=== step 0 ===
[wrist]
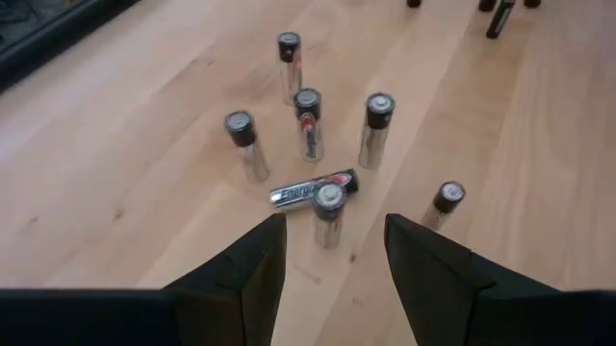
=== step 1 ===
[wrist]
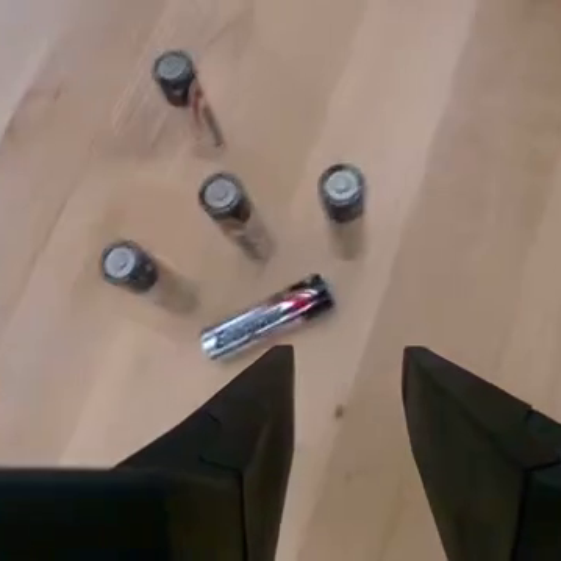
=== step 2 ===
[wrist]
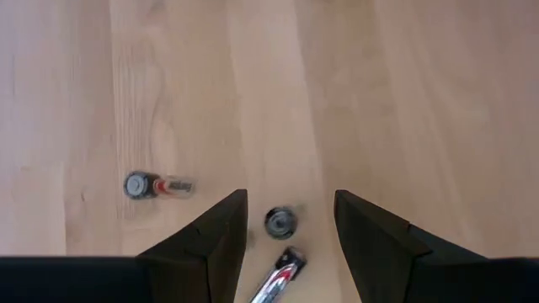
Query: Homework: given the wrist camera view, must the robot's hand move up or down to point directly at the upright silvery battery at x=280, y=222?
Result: It has to go down to point at the upright silvery battery at x=280, y=222.
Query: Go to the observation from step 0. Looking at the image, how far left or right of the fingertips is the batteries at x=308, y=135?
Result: I'd say 1.1 centimetres to the left.
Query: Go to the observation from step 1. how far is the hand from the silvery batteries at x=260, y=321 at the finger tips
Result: 7.9 centimetres in a straight line.
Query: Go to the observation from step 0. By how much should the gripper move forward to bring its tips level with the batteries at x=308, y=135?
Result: 7.7 centimetres or so.
